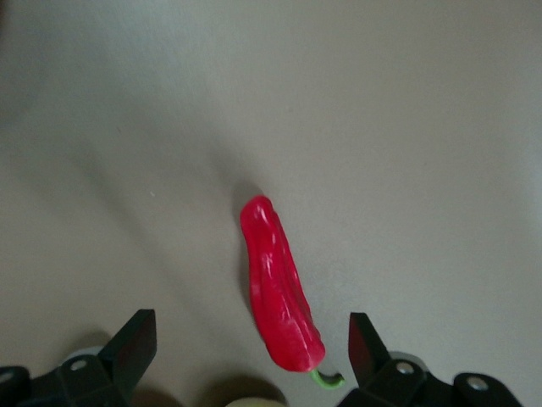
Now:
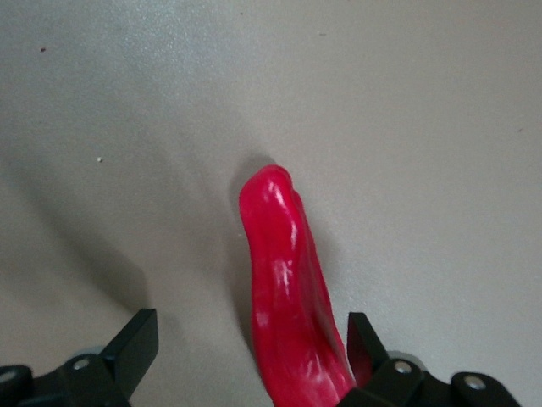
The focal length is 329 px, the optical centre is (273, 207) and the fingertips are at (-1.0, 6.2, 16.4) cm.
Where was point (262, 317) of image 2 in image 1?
[255, 287]
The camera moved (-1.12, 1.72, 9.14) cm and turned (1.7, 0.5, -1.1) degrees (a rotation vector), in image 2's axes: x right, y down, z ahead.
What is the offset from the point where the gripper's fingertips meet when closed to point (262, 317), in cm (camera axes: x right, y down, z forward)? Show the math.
Same point in image 1: (255, 287)
Lens distortion: small
With the camera's turn undone = (255, 287) rotated by (-1.7, -0.5, 1.1) degrees = (250, 297)
Shift in y = 297 - 317 = -20 px
Pixels from centre = 297 - 207 = 90 px
Depth = (focal length * move down - pixels from centre * move ahead) / shift = (329 * 1.72 - 90 * 9.14) / (-20) = (565.88 - 822.6) / (-20) = -256.72 / (-20) = 12.8 cm
Right of the camera = (x - centre x) * depth / focal length = (262 - 273) * 12.8 / 329 = -0.4 cm
Down from the camera = (y - centre y) * depth / focal length = (317 - 207) * 12.8 / 329 = 4.3 cm
Offset = (right, down, depth) - fingertips = (-0.4, 4.3, 12.8) - (-1.0, 6.2, 16.4) = (0.6, -1.9, -3.6) cm
Would the fingertips close on that exact spot? no
